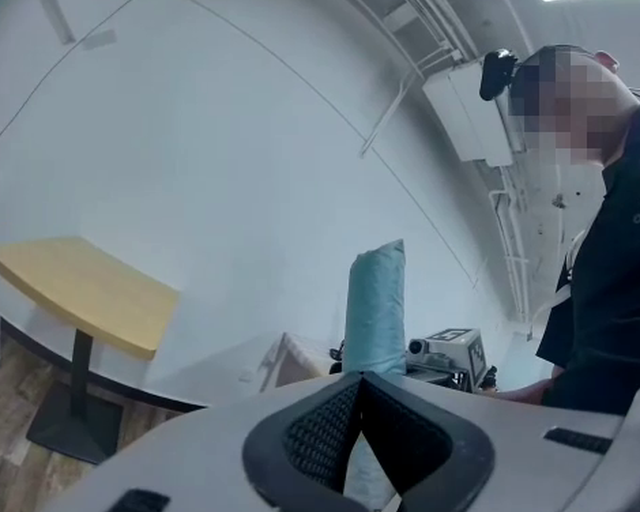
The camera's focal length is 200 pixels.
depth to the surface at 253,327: 117.8 centimetres
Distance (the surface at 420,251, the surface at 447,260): 53.6 centimetres
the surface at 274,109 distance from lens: 107.3 centimetres
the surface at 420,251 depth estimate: 174.3 centimetres
